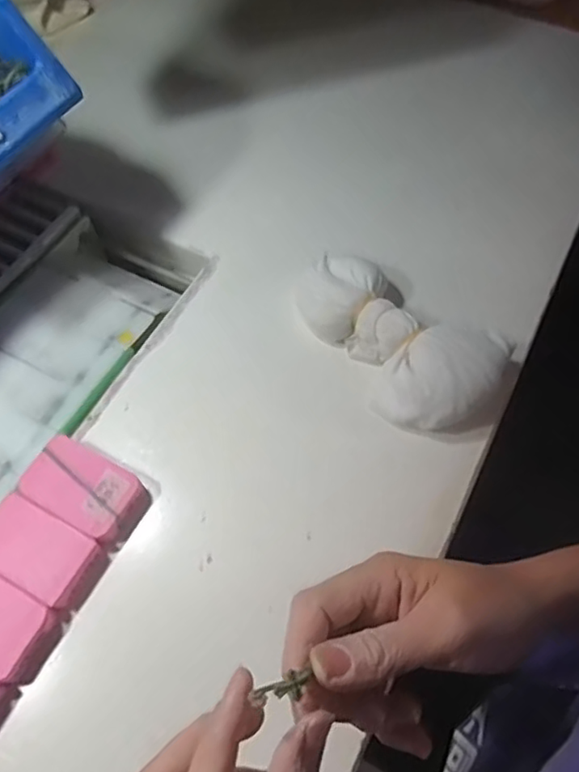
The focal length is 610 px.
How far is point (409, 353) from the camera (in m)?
0.41
